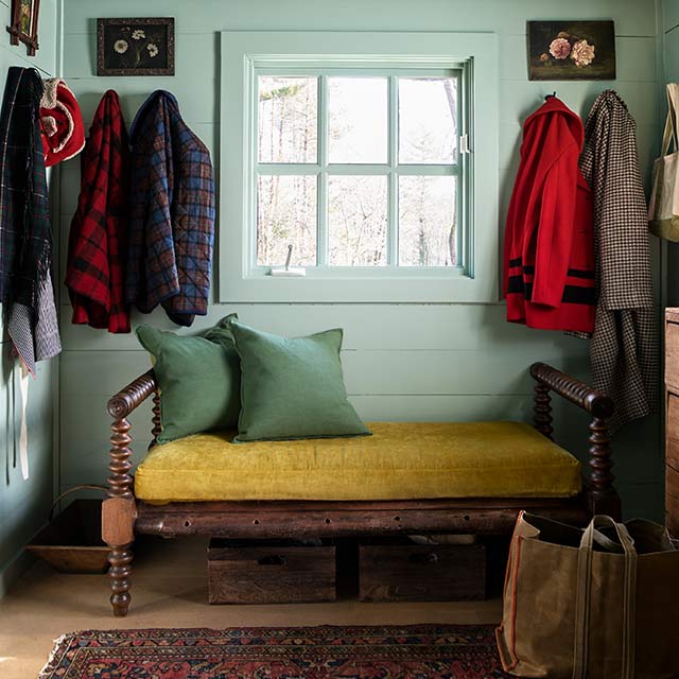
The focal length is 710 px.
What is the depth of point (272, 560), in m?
2.473
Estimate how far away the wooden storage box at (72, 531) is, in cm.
282.2
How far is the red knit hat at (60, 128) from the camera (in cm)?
270.5
